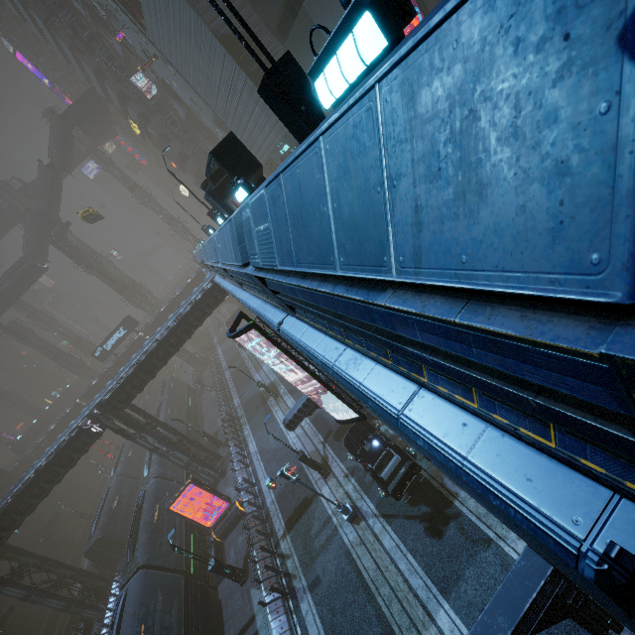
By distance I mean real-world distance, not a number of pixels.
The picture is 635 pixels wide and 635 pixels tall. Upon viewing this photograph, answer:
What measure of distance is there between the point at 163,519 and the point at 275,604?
37.7 feet

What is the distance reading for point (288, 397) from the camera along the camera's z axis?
29125 millimetres

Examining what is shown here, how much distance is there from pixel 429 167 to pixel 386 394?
242cm

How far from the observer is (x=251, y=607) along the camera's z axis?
17.1 m

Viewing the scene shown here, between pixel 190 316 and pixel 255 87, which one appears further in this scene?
pixel 190 316

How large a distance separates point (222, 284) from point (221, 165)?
26.9 ft

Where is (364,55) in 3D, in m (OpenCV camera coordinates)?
(0.37, -2.05, 2.48)

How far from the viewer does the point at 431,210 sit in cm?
128

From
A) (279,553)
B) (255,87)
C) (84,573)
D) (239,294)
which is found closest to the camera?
(239,294)

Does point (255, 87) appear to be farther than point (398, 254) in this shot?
Yes

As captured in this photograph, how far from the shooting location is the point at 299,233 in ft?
9.15

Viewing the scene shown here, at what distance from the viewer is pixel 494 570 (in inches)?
440

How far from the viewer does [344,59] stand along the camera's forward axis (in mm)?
2674

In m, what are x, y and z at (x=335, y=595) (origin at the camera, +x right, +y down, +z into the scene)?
(0.83, 12.64, 14.42)

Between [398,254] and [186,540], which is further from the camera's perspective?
[186,540]

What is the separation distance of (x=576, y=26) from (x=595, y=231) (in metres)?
0.47

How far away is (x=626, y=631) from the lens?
849cm

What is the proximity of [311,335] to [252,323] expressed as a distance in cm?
614

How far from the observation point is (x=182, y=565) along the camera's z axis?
67.5 feet

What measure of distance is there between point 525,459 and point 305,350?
3650mm

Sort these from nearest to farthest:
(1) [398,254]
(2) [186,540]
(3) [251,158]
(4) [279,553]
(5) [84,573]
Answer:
(1) [398,254] < (3) [251,158] < (4) [279,553] < (2) [186,540] < (5) [84,573]

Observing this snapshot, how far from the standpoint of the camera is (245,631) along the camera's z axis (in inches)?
646

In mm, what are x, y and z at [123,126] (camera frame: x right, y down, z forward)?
(-38413, -37823, 62875)
